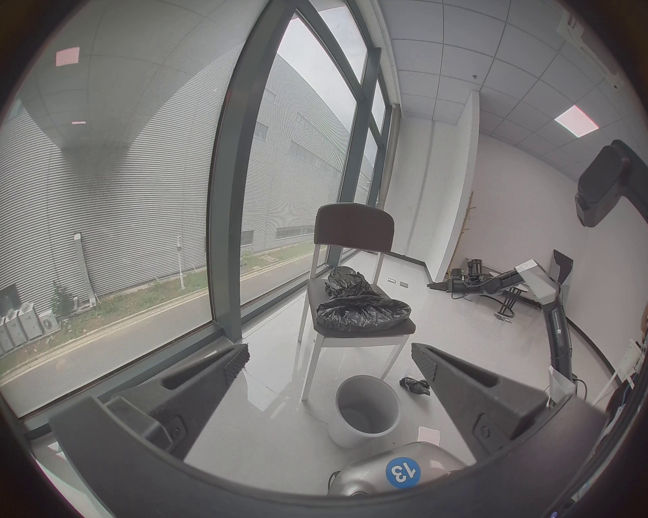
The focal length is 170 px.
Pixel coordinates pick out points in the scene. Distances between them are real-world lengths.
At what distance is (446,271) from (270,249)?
225.0cm

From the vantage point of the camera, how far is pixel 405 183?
3.02 meters

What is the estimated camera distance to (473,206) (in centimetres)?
244.4

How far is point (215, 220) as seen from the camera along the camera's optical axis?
0.66 metres

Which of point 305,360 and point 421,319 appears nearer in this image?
point 305,360

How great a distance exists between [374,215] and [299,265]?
0.95 meters

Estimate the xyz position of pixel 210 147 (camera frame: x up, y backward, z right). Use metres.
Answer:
(0.471, -0.570, -0.474)

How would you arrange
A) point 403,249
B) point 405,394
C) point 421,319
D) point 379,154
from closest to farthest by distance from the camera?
1. point 405,394
2. point 421,319
3. point 379,154
4. point 403,249

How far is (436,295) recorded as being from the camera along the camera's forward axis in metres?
1.98

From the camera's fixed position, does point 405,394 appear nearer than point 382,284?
Yes

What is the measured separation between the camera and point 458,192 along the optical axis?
6.468ft

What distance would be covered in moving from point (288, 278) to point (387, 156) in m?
2.83

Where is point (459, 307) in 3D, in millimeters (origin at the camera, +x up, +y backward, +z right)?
(-564, -1734, 1620)

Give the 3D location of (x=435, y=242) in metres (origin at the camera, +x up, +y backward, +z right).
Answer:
(0.314, -2.727, 1.947)

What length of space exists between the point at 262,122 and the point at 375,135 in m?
2.31

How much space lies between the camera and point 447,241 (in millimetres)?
2044

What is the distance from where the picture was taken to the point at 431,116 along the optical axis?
241.9 centimetres

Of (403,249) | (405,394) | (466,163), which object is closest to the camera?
(405,394)

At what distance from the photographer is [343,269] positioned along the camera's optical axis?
71.3cm

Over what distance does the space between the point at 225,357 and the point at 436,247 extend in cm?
319.2

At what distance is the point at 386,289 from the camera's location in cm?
190.4

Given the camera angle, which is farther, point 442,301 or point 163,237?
point 442,301

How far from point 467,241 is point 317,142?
3.07 meters
